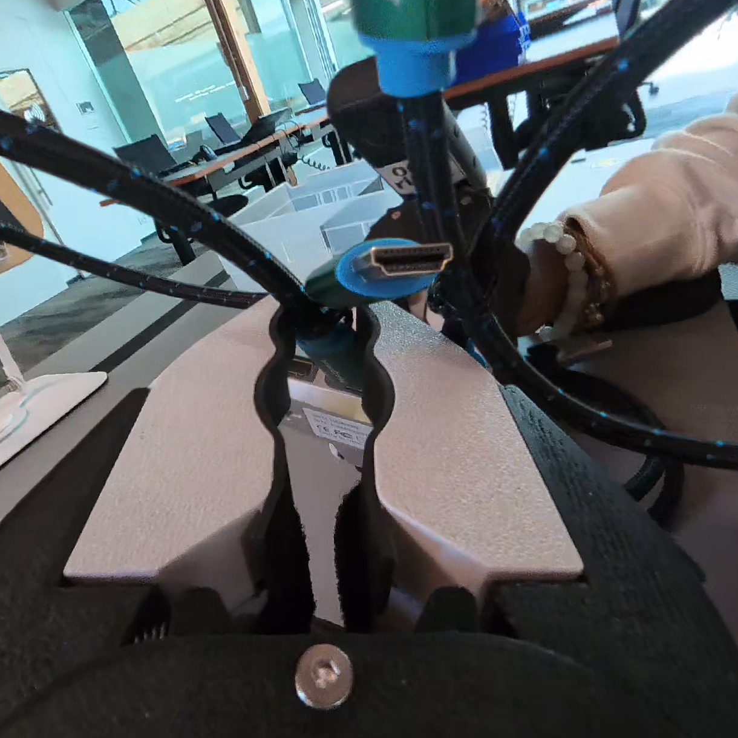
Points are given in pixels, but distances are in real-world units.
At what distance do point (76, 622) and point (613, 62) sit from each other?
0.11 m

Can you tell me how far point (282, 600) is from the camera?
227mm

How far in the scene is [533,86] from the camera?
1639 mm

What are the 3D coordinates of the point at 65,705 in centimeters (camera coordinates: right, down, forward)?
(-3.0, 3.3, 4.7)

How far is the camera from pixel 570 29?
7.092 ft

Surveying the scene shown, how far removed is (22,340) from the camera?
3557mm

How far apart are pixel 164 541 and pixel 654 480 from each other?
0.732ft

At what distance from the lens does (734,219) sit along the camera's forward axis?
1.033ft

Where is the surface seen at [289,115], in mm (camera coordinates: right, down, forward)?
(-634, -1961, 3608)

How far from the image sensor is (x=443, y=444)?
8.4cm

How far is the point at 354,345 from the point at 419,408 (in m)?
0.04

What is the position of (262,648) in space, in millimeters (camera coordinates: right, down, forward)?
(-12, 29, 53)

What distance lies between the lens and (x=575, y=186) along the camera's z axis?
0.60m

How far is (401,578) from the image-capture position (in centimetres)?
7.5

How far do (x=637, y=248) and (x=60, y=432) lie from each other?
1.632 feet

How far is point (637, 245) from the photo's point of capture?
1.028 feet
